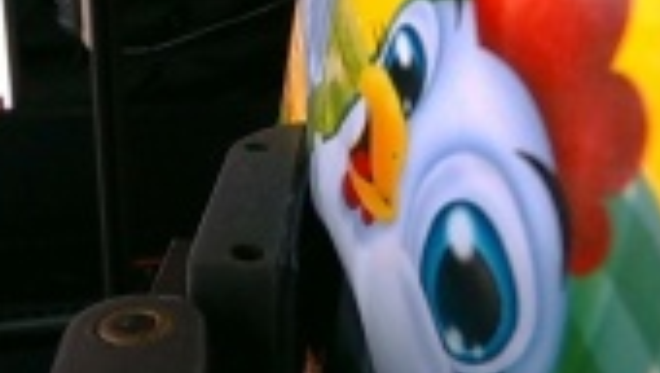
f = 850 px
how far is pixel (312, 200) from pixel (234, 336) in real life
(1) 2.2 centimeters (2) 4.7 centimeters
(1) 2.2 centimeters
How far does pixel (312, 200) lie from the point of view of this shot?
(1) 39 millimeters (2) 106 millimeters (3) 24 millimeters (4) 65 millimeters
(2) 106 millimeters
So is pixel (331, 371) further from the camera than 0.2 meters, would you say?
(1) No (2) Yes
(1) No
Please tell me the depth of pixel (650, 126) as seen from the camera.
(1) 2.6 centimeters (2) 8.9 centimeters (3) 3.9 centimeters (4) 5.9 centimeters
(4) 5.9 centimeters
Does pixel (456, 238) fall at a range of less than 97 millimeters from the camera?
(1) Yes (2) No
(1) Yes
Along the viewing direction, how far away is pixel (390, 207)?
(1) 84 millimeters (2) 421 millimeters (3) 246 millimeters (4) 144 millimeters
(1) 84 millimeters
